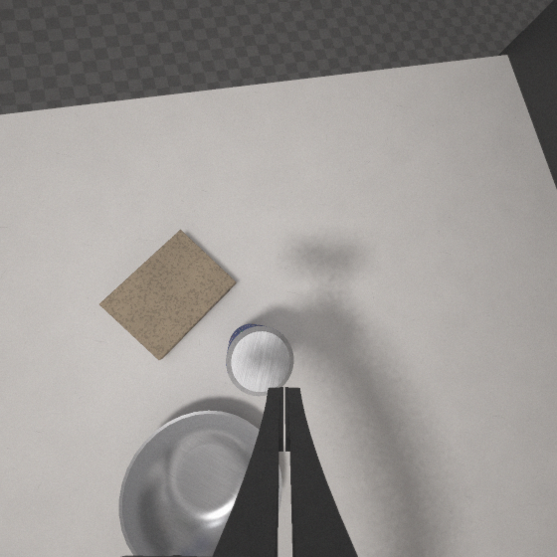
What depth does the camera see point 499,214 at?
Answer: Around 17 inches.
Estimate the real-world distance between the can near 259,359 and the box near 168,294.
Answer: It's about 6 inches.
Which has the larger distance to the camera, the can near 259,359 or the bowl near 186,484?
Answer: I'd go with the bowl.
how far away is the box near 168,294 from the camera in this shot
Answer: That's 13 inches.
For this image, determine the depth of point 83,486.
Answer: Around 12 inches.
